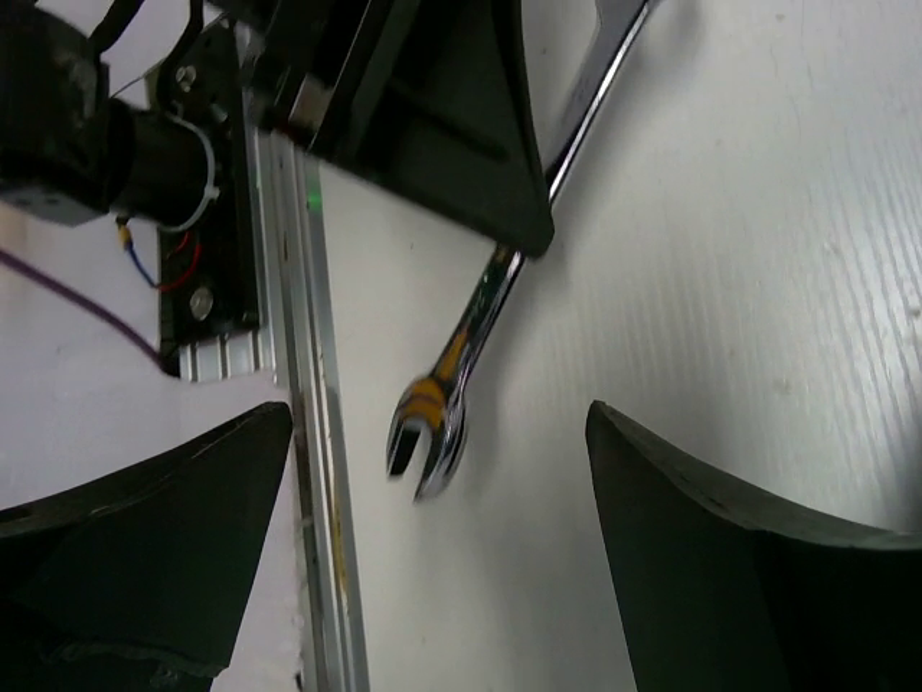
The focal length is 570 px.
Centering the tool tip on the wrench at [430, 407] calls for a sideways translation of 0.6 centimetres to the left.
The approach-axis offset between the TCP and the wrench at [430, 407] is 3.7 centimetres.
